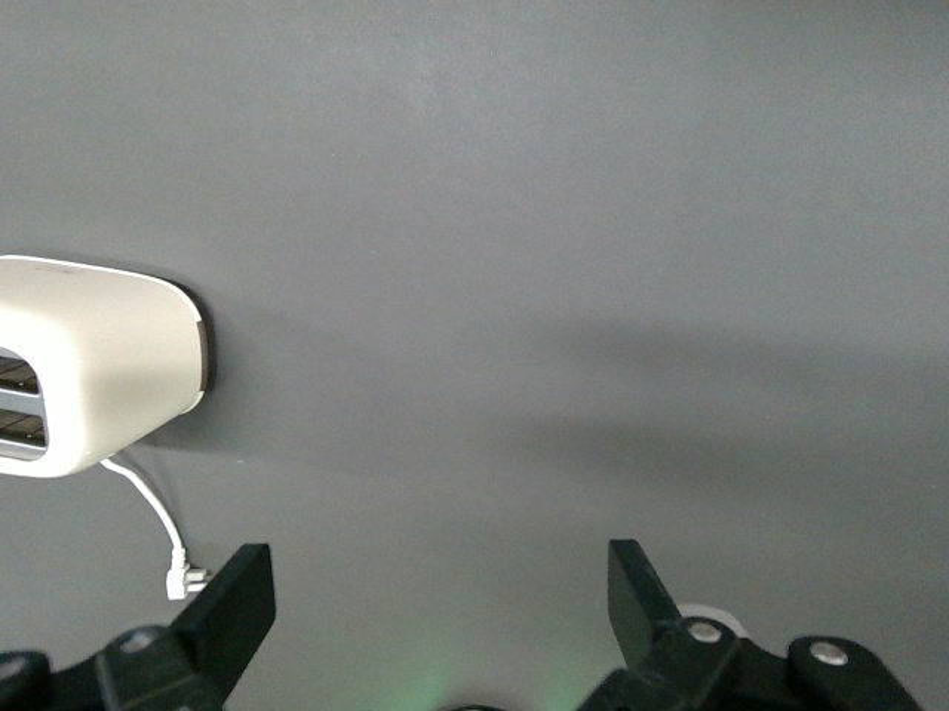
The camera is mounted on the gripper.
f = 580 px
> What's the distance from the claw tips to the toaster @ <89, 363>? Roughly is fine. Tell me briefly.
Looks like 37 cm.
